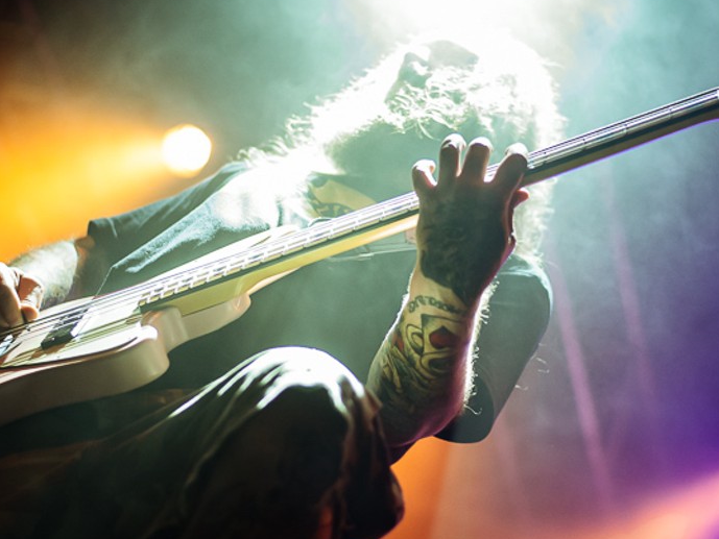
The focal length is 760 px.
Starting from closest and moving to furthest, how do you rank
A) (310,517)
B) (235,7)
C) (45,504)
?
(310,517) → (45,504) → (235,7)

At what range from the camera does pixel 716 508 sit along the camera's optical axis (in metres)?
4.46

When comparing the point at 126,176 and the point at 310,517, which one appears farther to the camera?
the point at 126,176

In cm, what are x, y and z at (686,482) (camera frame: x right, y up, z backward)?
(196, -127, -447)

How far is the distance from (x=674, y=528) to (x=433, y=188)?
3.90m

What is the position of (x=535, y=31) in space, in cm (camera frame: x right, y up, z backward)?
(96, 130, -401)

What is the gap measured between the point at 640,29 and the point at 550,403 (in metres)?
2.24

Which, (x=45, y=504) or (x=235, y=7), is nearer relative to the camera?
(x=45, y=504)

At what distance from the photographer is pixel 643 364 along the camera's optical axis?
434 centimetres

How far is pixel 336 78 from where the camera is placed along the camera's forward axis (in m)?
4.30

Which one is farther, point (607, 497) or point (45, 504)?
point (607, 497)

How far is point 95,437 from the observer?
1.63m

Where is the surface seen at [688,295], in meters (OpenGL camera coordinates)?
(1.85, -0.15, -4.15)

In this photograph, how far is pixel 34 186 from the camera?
4671 millimetres

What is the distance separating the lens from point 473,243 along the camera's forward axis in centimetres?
145

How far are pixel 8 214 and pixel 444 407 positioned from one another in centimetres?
389

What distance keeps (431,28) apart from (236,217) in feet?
7.86

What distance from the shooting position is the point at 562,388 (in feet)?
14.9

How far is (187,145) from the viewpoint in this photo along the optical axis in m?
4.57

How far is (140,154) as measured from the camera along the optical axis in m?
4.59

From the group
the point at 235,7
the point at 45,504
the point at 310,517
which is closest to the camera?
the point at 310,517

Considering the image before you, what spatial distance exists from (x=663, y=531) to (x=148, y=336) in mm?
3991

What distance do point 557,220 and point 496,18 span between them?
118 cm
